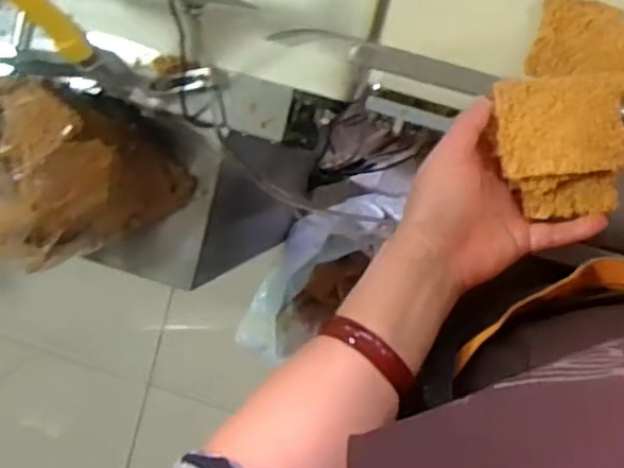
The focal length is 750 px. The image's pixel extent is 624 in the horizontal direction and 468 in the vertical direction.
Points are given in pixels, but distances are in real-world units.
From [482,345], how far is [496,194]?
0.357 ft

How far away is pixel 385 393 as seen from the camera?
1.440 feet

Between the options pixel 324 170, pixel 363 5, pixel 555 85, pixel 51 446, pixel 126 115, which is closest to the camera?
pixel 555 85

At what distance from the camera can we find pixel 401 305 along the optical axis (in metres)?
0.452

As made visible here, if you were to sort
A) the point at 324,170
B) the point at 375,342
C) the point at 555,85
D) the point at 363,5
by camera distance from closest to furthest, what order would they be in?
1. the point at 375,342
2. the point at 555,85
3. the point at 363,5
4. the point at 324,170

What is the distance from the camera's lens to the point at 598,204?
0.500 meters

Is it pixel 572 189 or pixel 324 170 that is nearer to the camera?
pixel 572 189

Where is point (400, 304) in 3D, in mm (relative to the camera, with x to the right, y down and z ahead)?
(55, 42, 452)

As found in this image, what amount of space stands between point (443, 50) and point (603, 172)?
16.4 centimetres

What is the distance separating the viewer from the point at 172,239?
2.534 ft

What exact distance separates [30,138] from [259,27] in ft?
0.683

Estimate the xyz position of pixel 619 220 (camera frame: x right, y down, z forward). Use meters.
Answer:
(0.256, -0.011, 0.594)

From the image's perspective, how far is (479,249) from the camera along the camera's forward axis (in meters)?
0.480

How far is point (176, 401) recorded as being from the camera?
4.754 ft

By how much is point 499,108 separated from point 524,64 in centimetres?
8.4

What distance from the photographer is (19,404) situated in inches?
63.20

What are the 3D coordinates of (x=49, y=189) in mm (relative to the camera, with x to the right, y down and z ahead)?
(-206, -38, 643)

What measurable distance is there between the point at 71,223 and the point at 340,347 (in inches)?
13.23

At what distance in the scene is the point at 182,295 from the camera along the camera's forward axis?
1444mm

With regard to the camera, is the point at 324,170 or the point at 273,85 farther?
the point at 324,170

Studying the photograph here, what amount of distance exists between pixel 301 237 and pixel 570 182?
21.56 inches

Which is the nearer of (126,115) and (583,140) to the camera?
(583,140)

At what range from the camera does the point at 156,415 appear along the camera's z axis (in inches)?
56.20
